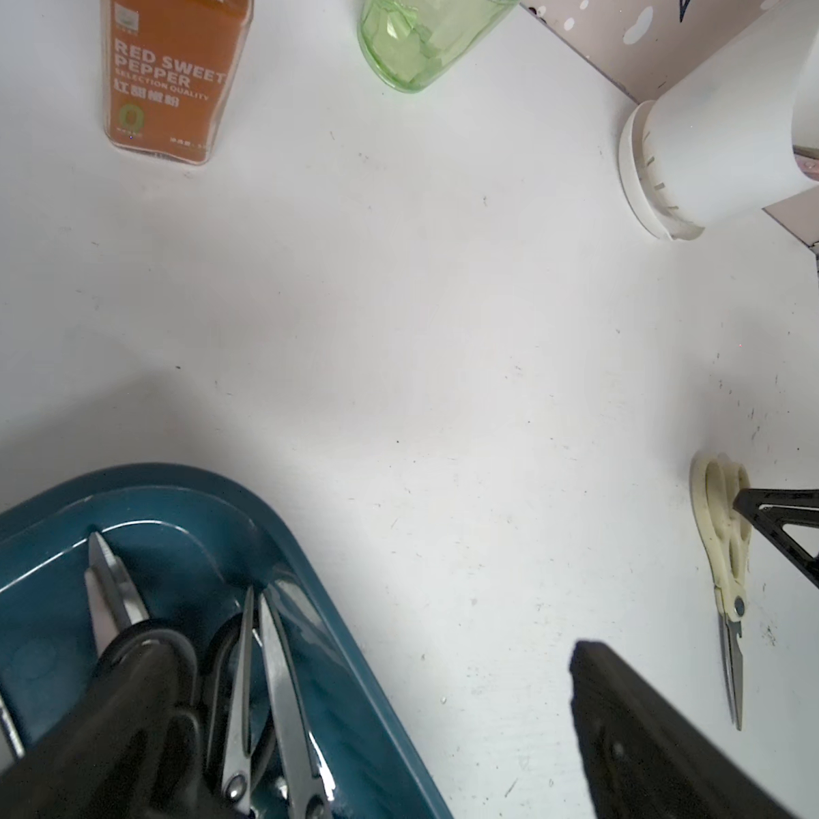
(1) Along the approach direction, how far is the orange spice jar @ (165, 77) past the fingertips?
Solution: 132 millimeters along the approach axis.
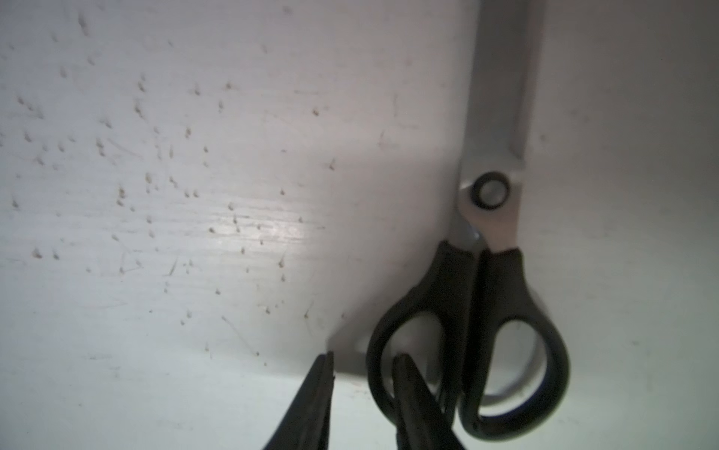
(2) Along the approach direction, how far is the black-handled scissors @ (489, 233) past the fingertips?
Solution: 6 millimeters along the approach axis.
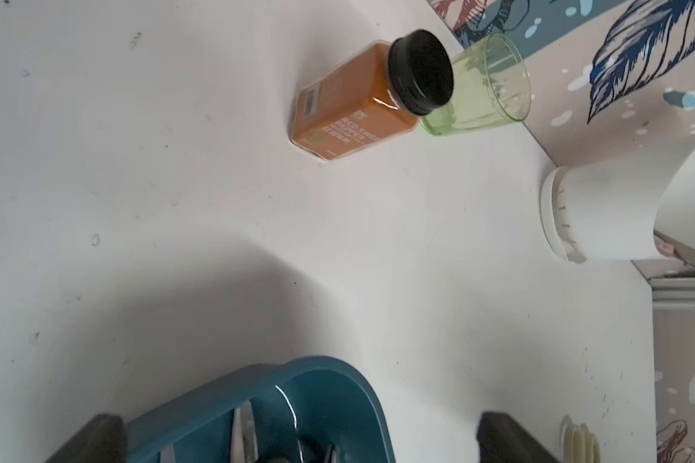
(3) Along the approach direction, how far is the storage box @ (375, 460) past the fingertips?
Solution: 74 millimeters along the approach axis.
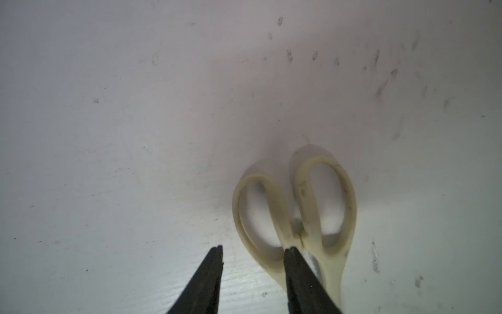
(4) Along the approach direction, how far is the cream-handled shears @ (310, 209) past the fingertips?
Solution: 26 millimeters along the approach axis.
